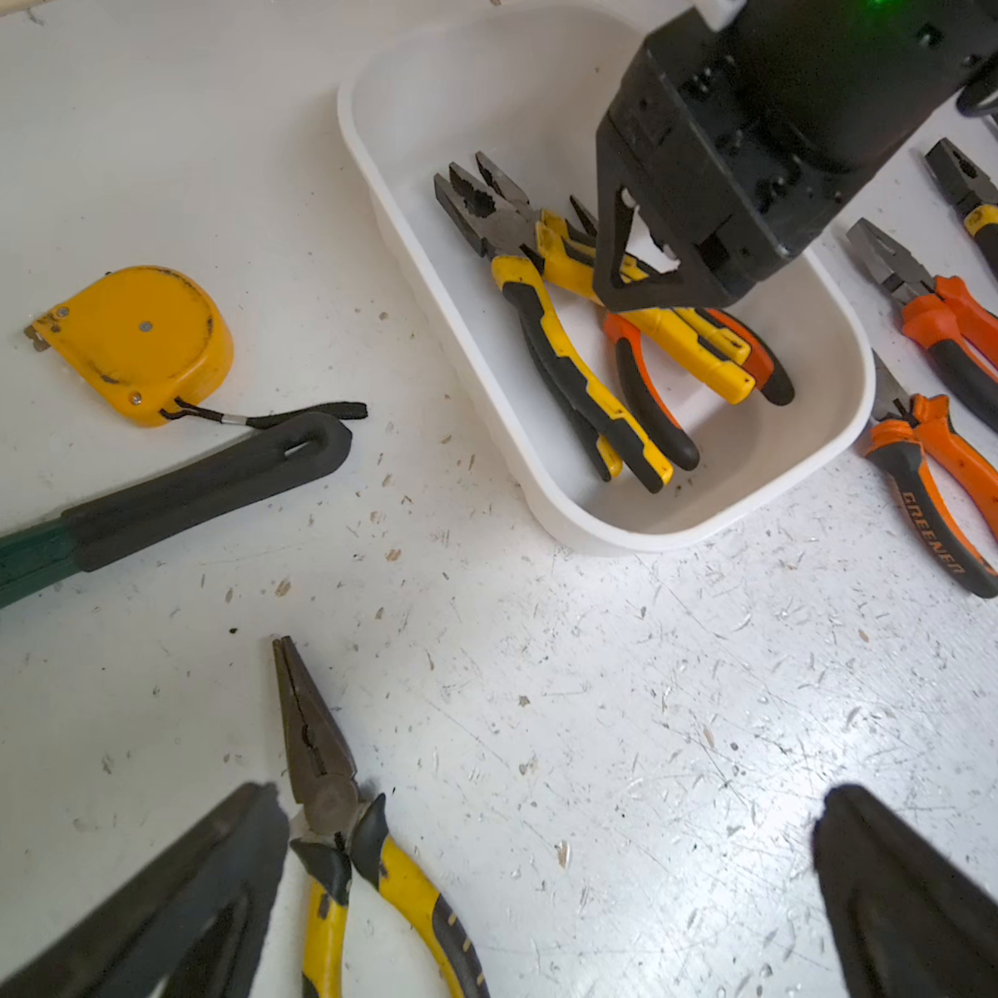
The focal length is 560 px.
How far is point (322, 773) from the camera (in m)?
0.204
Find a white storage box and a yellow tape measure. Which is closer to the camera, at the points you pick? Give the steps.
White storage box: pixel (415, 113), depth ~ 28.7 cm
Yellow tape measure: pixel (138, 346), depth ~ 22.8 cm
Compare the depths: 22.8 < 28.7
Answer: yellow tape measure
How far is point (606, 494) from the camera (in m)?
0.267
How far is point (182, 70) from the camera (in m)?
0.298
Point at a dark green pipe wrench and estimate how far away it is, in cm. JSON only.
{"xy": [16, 562], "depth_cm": 20.4}
